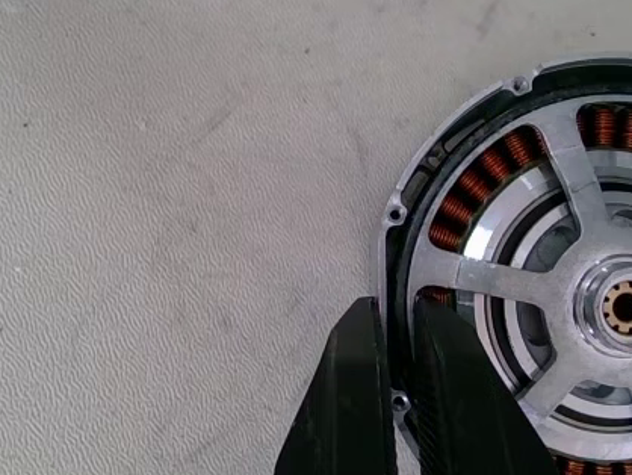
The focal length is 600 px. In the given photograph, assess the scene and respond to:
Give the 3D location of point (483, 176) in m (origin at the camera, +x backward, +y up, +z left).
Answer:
(-0.105, 0.011, -0.030)

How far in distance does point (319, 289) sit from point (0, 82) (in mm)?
88

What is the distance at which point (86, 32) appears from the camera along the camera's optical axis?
0.470 ft

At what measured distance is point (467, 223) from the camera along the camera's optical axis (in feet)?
0.34

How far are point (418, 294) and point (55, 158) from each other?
0.293ft

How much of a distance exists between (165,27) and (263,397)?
0.09 metres

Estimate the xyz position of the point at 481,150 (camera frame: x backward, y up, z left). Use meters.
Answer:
(-0.103, 0.015, -0.029)

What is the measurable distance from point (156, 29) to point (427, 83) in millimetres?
70

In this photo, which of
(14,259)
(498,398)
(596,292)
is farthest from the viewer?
(14,259)

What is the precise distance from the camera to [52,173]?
13.7 cm

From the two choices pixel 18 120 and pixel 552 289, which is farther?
pixel 18 120

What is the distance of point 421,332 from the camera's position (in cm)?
8.5

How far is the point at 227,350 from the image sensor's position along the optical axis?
13.6 centimetres

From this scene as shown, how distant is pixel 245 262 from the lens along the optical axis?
5.53 inches

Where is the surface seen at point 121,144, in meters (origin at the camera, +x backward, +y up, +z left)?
(-0.141, 0.022, 0.046)

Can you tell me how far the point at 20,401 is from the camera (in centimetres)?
12.9

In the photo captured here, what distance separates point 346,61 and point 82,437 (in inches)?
4.28

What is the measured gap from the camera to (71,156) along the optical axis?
0.14m

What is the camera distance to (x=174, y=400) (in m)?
0.13

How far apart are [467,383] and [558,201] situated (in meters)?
0.05

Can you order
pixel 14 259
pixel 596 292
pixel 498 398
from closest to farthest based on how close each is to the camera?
pixel 498 398 < pixel 596 292 < pixel 14 259

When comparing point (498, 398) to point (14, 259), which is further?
point (14, 259)
